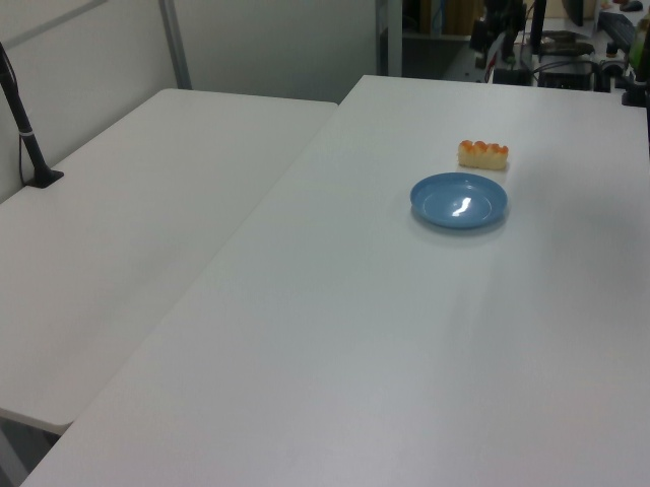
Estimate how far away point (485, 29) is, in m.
1.172
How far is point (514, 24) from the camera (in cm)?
122.5
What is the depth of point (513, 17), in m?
1.206
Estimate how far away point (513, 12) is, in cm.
121.3
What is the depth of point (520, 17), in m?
1.244
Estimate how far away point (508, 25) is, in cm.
122.3
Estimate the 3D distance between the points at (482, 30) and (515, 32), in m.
0.119
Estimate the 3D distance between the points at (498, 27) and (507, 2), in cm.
5.2
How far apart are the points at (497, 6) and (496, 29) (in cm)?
4.6
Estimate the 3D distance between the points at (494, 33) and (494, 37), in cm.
0.6
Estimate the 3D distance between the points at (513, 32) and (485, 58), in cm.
8.9
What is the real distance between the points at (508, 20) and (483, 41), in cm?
7.7
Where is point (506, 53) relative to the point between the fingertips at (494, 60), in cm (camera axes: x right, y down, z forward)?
3.1, -2.1, 2.1
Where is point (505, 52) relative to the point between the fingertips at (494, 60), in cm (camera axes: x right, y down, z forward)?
2.9, -2.3, 2.1
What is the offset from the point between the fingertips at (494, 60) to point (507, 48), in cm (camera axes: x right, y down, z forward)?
3.1, -2.9, 1.3
